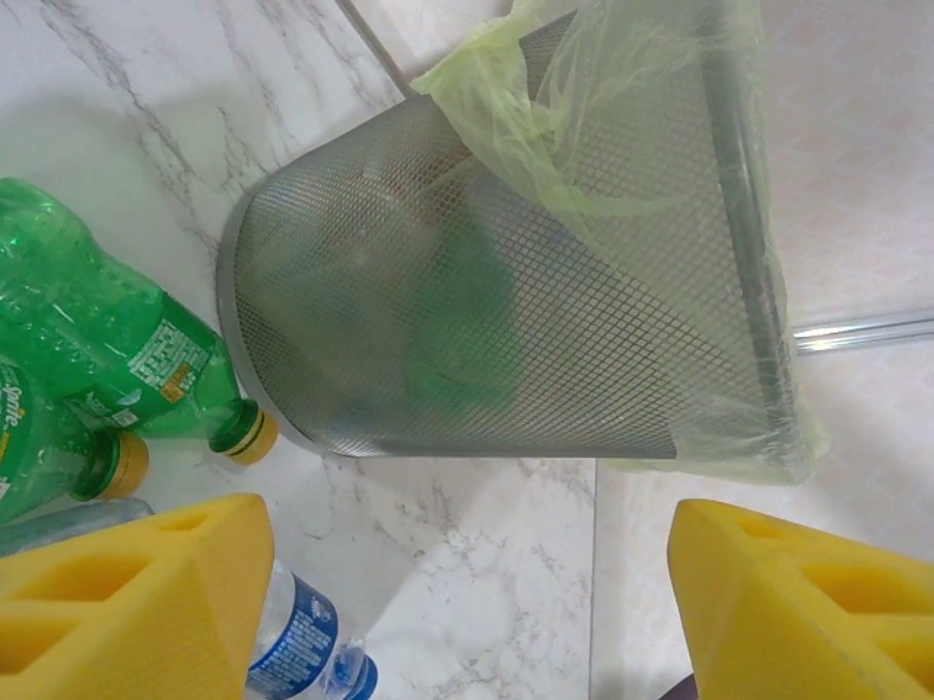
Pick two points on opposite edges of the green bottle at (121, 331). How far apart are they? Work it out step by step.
Physical span ≈ 5.9 cm
Endpoints: (63, 400), (159, 286)
Span in the image = √((159 − 63)² + (400 − 286)²) = 149 px
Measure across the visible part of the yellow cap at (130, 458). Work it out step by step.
Physical span ≈ 2.7 cm
Endpoints: (119, 497), (138, 436)
Span in the image = √((138 − 119)² + (497 − 436)²) = 64 px
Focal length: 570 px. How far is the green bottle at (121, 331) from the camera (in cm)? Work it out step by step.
Distance from the camera = focal length × physical span / span in the image = 570 × 5.9 / 149 = 22.6 cm
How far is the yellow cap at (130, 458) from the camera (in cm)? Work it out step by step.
Distance from the camera = focal length × physical span / span in the image = 570 × 2.7 / 64 = 24.0 cm
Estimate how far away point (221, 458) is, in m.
0.32
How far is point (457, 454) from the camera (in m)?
0.33
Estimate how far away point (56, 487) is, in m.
0.22
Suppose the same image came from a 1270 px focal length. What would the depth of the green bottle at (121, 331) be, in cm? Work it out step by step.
Distance from the camera = focal length × physical span / span in the image = 1270 × 5.9 / 149 = 50.3 cm
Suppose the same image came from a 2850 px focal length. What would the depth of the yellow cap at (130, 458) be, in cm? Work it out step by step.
Distance from the camera = focal length × physical span / span in the image = 2850 × 2.7 / 64 = 120.2 cm
